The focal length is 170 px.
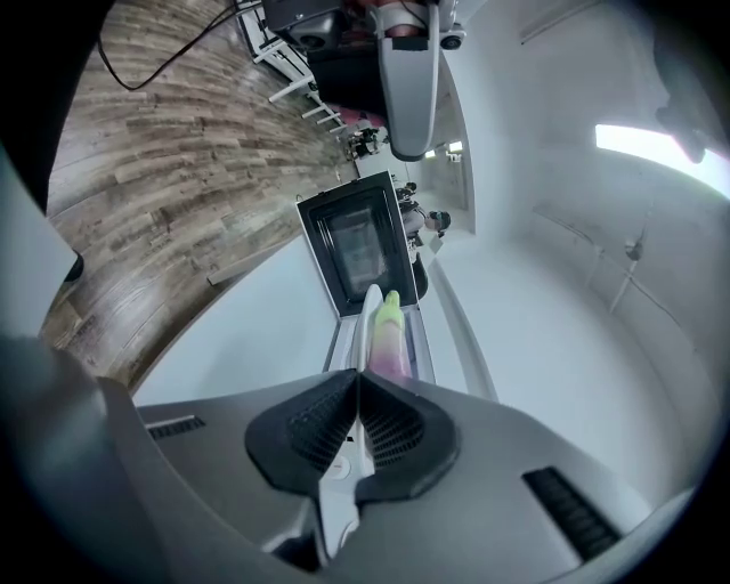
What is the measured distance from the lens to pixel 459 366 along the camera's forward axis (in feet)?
4.163

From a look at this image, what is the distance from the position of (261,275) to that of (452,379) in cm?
150.7

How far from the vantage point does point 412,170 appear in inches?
171.56

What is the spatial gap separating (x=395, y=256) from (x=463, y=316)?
1.495 metres

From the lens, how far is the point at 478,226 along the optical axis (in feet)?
7.276

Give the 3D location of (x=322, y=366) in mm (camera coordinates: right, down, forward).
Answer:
(-99, 198, 403)

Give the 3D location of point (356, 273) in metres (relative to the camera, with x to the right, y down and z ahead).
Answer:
(-0.015, -0.040, 0.478)

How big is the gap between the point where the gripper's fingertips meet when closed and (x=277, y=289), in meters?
0.266

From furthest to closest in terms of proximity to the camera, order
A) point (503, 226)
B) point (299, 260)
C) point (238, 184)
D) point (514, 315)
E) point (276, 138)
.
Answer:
1. point (503, 226)
2. point (276, 138)
3. point (514, 315)
4. point (238, 184)
5. point (299, 260)

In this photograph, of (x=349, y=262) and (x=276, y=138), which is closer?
(x=349, y=262)

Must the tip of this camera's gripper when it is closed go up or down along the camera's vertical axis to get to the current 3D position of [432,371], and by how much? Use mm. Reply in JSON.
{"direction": "down", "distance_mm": 112}

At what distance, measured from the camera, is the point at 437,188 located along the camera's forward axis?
453.8 cm

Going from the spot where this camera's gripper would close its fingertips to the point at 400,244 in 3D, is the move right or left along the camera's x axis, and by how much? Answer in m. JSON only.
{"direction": "right", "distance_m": 0.103}

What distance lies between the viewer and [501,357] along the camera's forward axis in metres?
1.066

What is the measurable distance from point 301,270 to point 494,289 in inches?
78.68

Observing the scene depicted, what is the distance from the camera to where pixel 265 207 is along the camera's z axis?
4.287 ft

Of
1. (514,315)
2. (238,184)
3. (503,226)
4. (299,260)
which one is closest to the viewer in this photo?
(299,260)

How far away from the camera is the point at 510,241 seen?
2156 mm

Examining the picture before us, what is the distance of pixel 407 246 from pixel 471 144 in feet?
8.133

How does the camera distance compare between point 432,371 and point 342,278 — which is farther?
point 342,278

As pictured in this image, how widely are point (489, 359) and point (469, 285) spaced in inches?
37.16

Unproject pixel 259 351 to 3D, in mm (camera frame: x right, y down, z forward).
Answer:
(-163, 103, 243)

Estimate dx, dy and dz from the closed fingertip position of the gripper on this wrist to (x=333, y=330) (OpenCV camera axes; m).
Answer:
(-0.078, 0.076, 0.400)

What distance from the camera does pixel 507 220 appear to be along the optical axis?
205.7 centimetres

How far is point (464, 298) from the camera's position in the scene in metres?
1.679

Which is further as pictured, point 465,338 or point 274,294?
point 465,338

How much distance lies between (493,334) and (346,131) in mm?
5799
